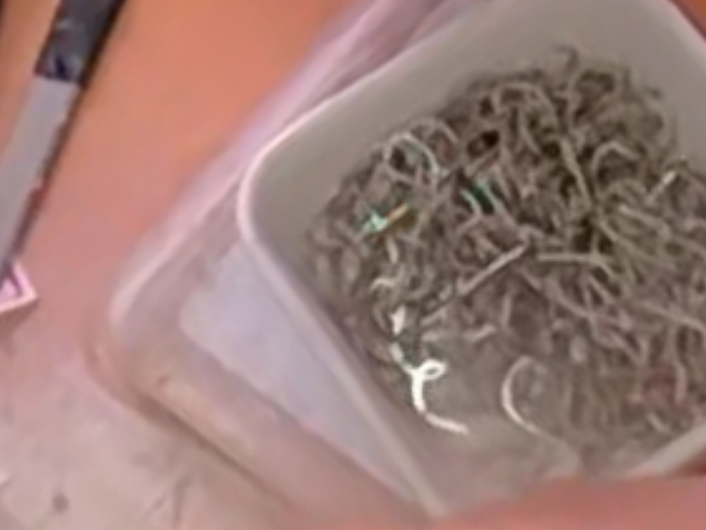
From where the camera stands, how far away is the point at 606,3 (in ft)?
1.022

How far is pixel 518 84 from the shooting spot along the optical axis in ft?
1.050

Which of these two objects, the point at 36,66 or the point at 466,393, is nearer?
the point at 466,393

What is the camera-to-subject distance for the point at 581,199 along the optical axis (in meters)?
0.311

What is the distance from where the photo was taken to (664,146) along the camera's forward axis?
1.047 feet

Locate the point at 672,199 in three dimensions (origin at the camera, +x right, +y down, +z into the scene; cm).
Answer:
(5.3, -1.1, 31.2)

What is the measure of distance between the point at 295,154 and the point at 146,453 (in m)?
0.058

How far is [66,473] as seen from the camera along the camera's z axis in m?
0.323

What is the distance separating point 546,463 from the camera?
1.000ft

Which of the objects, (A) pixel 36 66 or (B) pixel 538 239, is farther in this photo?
(A) pixel 36 66

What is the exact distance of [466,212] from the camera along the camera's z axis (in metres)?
0.312

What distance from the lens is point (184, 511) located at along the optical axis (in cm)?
31.9

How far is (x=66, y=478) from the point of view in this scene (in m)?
0.322

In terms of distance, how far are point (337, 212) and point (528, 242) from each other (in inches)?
1.33

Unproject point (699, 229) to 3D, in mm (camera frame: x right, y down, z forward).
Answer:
(58, -6, 310)

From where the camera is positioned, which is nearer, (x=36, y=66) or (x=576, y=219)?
(x=576, y=219)

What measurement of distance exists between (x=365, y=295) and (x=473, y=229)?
2.1cm

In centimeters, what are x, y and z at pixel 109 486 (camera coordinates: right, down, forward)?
(-4.1, 3.8, 32.2)

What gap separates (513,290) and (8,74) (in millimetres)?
107

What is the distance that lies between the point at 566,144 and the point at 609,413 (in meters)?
0.047

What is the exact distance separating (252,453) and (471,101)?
7.0 cm
